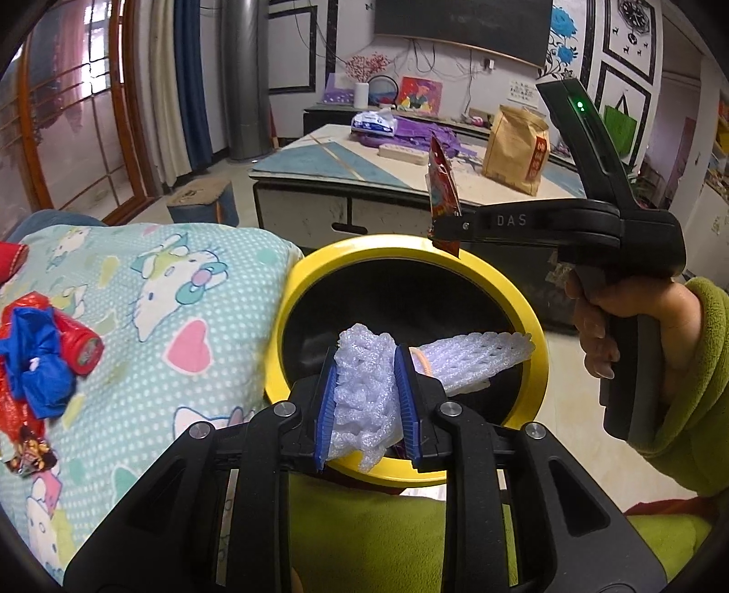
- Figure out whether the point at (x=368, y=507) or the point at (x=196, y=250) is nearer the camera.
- The closer one is the point at (x=368, y=507).
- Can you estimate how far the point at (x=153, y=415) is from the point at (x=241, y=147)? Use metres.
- Close to 2.363 metres.
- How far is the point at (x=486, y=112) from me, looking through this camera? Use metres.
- Maybe 1.614 metres.
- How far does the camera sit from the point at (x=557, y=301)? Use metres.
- Maybe 0.764 metres.
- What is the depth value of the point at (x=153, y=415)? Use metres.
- The point at (x=153, y=415) sits about 0.108 metres away.
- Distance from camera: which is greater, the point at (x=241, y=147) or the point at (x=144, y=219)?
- The point at (x=241, y=147) is the farther one.
